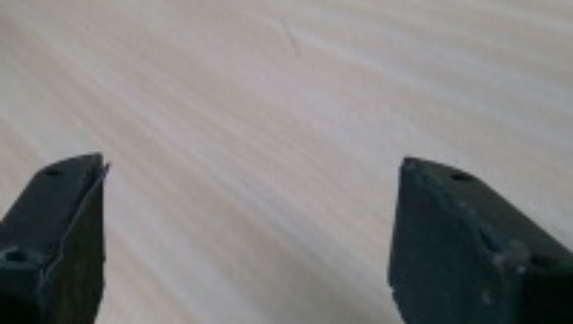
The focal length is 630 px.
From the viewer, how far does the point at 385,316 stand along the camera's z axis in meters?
0.143

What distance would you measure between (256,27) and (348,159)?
0.061 metres

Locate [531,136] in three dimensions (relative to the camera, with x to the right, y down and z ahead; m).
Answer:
(0.056, -0.006, 0.154)

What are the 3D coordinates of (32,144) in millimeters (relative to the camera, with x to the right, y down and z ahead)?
(-88, -6, 206)

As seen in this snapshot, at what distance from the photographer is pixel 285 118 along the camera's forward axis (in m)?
0.179

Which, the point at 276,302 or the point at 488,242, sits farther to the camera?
the point at 276,302

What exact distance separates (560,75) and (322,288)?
7.6 centimetres

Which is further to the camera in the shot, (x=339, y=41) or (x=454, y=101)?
(x=339, y=41)

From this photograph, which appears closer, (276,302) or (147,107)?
(276,302)

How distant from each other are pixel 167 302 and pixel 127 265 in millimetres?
18

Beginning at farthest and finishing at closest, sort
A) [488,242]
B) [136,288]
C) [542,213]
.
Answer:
[136,288] → [542,213] → [488,242]

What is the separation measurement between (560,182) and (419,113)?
36 millimetres

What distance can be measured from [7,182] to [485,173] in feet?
0.485

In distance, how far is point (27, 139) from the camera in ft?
0.684

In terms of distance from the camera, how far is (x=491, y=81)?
0.541 feet

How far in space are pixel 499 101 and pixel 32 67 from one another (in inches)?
6.45

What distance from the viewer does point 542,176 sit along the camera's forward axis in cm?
14.9

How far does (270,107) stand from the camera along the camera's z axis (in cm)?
18.2

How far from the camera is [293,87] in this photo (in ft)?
0.601

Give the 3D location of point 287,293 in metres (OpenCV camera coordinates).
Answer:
(0.000, 0.032, 0.152)

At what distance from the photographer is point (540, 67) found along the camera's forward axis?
0.163 meters

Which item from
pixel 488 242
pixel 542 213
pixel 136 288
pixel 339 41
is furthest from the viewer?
pixel 339 41

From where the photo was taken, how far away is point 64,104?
0.211 meters
